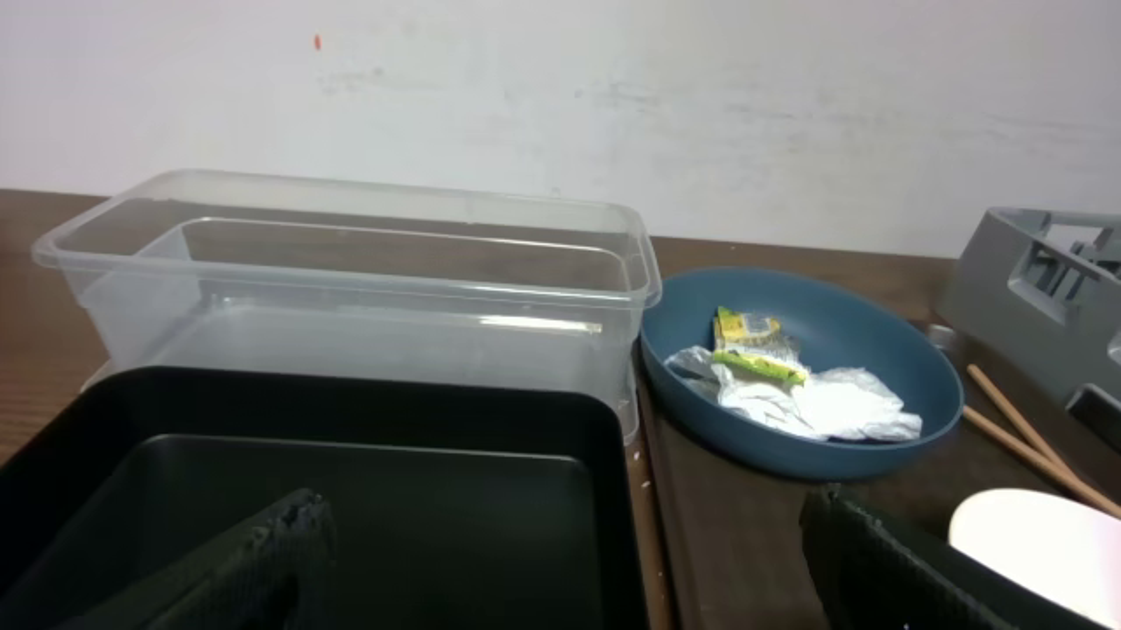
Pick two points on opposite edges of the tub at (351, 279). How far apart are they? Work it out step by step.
Actual size ≈ 31.5 cm
Edge pixels: (38, 241), (638, 325)
Apparent size = sqrt((638 - 38)^2 + (325 - 241)^2) = 606 px
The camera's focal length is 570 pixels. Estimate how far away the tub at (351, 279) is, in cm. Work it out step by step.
Distance = focal length * actual size / apparent size = 570 * 31.5 / 606 = 29.6 cm
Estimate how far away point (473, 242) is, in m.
0.41
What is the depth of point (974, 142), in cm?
58.4
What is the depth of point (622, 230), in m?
0.39
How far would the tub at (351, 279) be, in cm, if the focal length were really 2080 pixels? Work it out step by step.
Distance = focal length * actual size / apparent size = 2080 * 31.5 / 606 = 108.1 cm
